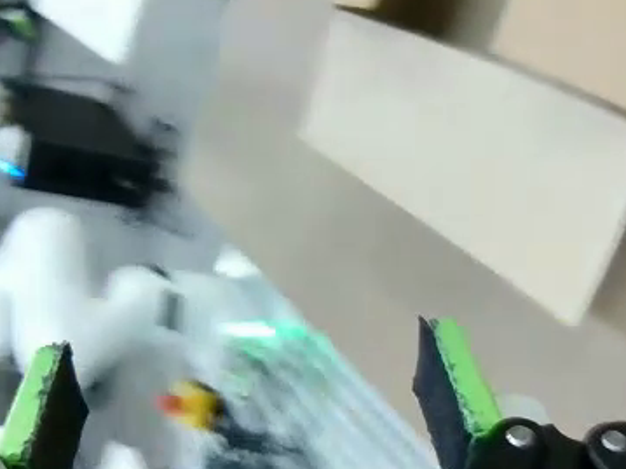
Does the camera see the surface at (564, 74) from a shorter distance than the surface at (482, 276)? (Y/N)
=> Y
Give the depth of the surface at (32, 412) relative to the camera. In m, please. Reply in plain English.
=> Estimated at 0.112 m.
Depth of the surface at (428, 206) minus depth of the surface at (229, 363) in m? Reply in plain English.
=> Something like -0.488 m.
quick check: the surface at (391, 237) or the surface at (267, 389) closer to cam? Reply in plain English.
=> It's the surface at (391, 237).
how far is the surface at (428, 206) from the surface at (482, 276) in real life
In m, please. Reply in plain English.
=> Looks like 0.117 m.
